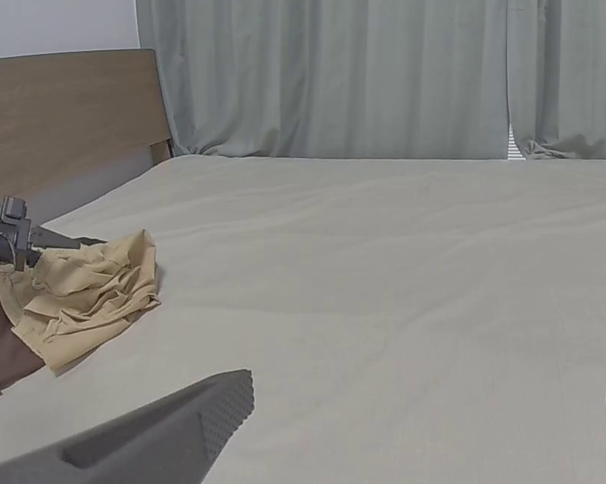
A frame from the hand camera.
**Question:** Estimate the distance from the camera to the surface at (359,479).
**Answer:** 14 in.

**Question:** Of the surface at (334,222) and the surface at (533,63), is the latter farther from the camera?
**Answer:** Yes.

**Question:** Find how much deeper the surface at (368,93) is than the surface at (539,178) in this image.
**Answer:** 13 in.

